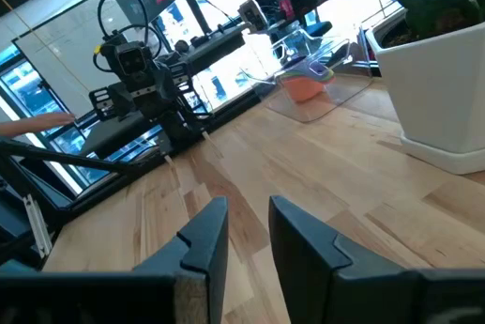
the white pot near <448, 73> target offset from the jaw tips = right by 6 inches, then up by 1 inch, then forward by 6 inches
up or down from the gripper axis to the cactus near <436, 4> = up
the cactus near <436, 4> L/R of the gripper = right
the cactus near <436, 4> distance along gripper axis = 7 inches
